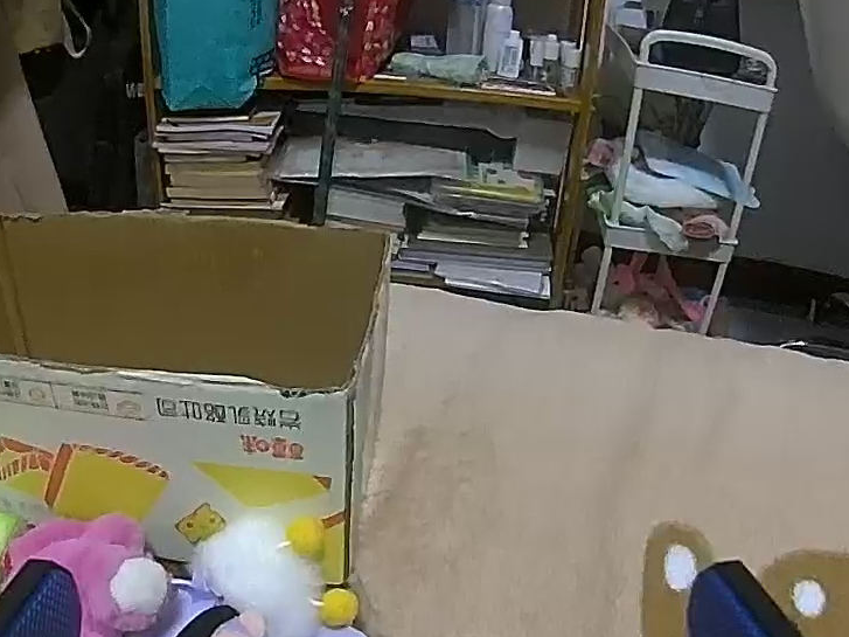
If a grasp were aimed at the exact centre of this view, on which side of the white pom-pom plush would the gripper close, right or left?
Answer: right
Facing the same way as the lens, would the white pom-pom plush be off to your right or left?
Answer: left
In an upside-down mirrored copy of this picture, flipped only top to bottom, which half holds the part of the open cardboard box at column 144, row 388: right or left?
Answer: left
